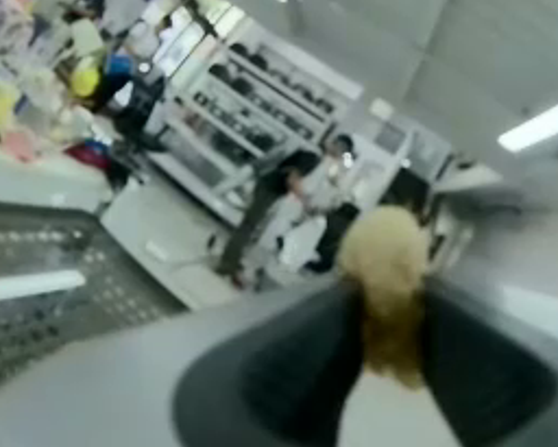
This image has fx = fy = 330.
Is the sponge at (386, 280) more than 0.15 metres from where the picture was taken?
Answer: no
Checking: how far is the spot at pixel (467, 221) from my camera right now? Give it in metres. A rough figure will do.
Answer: 5.07
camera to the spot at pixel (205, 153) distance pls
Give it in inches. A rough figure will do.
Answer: 156
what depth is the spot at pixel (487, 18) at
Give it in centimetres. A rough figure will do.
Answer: 161
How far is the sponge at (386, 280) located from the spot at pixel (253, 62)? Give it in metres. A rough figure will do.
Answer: 4.34
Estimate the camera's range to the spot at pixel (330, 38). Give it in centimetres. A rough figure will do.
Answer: 355
